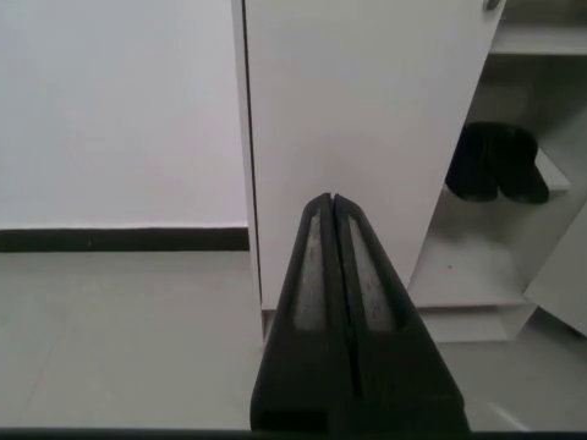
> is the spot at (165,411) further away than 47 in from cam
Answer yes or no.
no
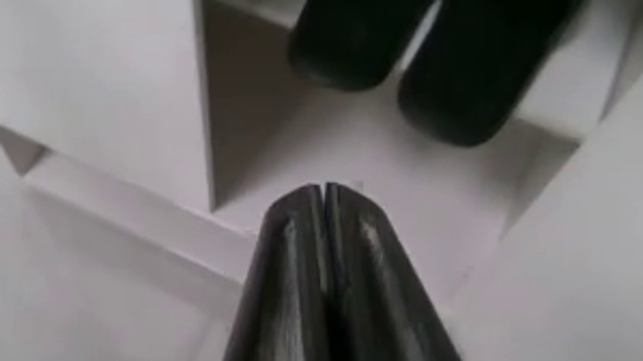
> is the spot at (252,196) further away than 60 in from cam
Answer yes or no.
no
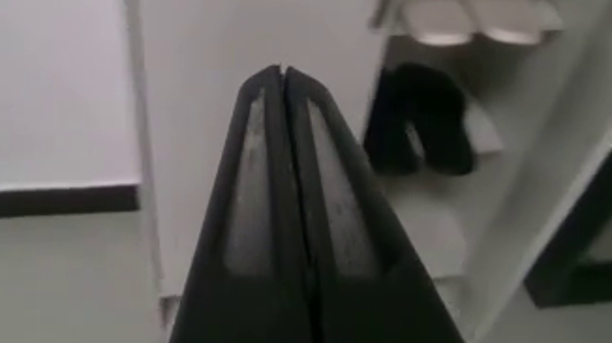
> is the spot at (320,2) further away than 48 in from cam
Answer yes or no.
no
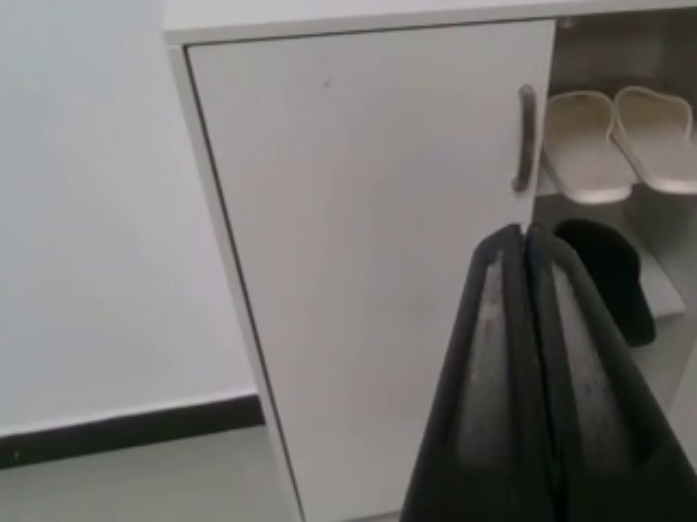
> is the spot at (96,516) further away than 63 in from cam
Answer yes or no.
no
